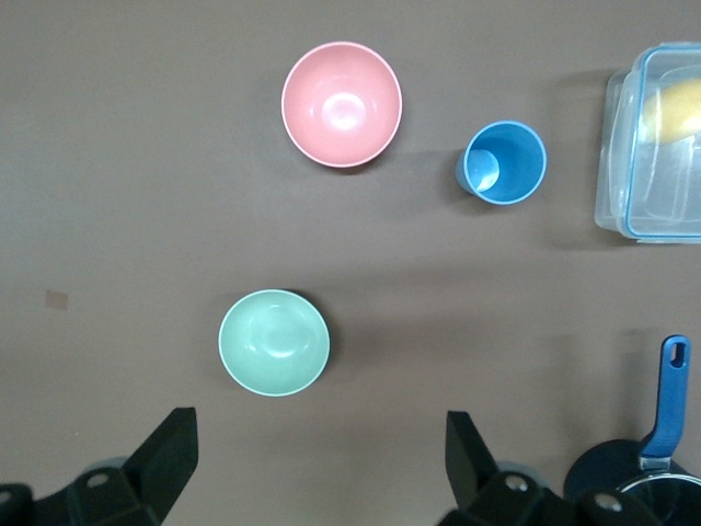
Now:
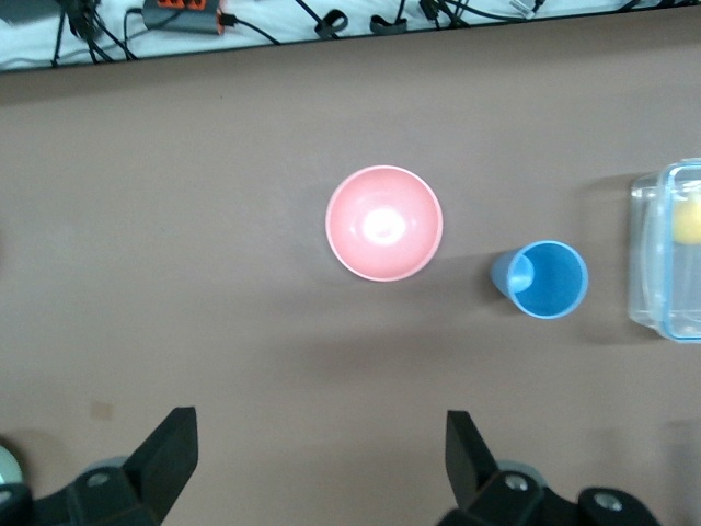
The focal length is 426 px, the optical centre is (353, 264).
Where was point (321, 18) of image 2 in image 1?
out of view
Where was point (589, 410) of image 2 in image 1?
[547, 316]
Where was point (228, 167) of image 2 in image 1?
[183, 45]
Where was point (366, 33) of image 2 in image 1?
out of view
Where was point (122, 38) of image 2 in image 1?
out of view
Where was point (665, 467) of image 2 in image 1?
[616, 374]
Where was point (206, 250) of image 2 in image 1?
[160, 134]
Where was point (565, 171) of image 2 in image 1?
[540, 63]
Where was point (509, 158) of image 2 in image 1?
[481, 46]
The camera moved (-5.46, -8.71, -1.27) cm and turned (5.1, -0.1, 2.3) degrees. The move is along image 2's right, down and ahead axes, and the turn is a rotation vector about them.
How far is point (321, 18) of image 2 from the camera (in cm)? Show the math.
Match in image 1: out of view, so can't triangulate
Depth ≈ 53.9 cm
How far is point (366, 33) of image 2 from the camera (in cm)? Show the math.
Match in image 1: out of view, so can't triangulate
Depth ≈ 54.0 cm
